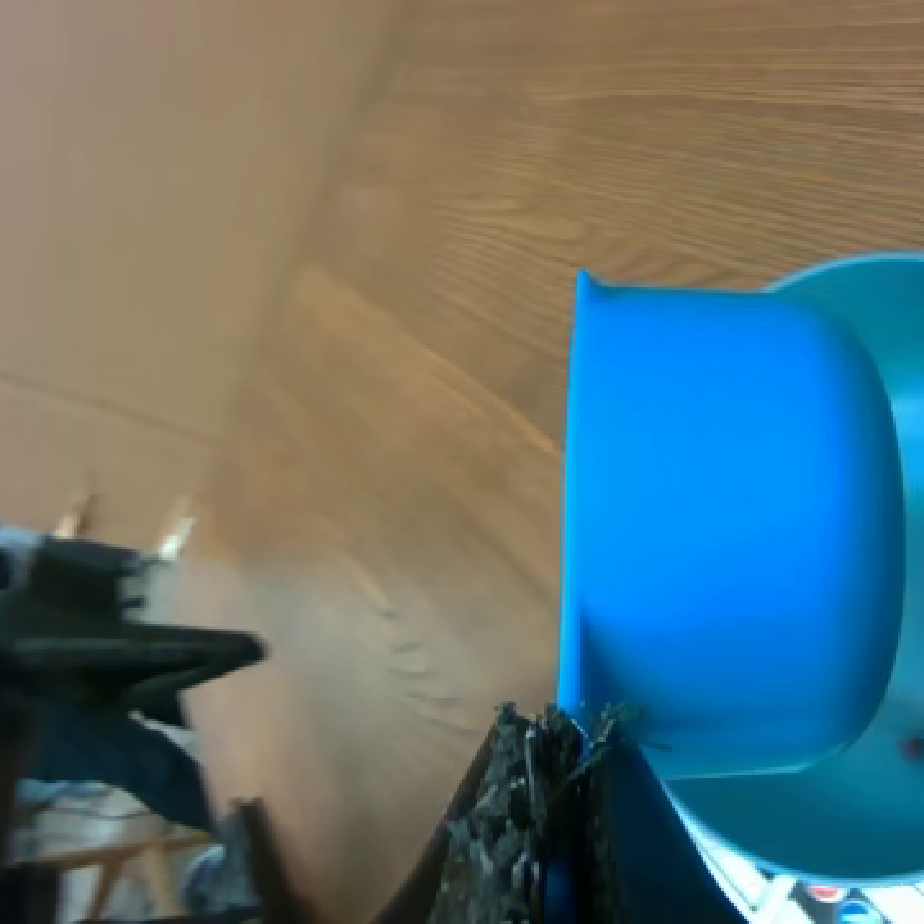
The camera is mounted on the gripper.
What lateral offset do the fingertips have to make up to be aligned with the blue scoop at (758, 581) in cm?
right 2.3 centimeters
To point my fingers straight at the blue scoop at (758, 581), up or down in my image?
up
Tell me the distance from the camera to the blue scoop at (758, 581). Use cm.
approximately 10.9 centimeters
